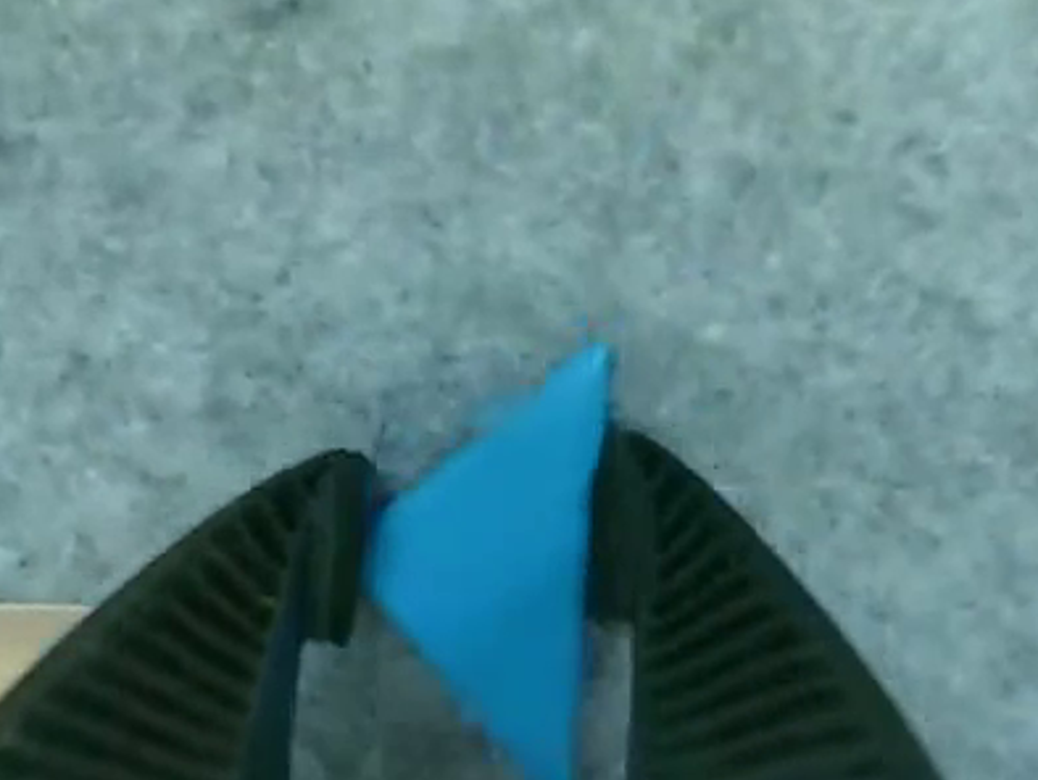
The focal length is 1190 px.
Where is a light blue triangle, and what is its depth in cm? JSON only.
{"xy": [501, 549], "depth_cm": 10.8}
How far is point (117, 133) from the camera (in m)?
0.115
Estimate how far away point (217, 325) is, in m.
0.118
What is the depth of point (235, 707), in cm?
8.8
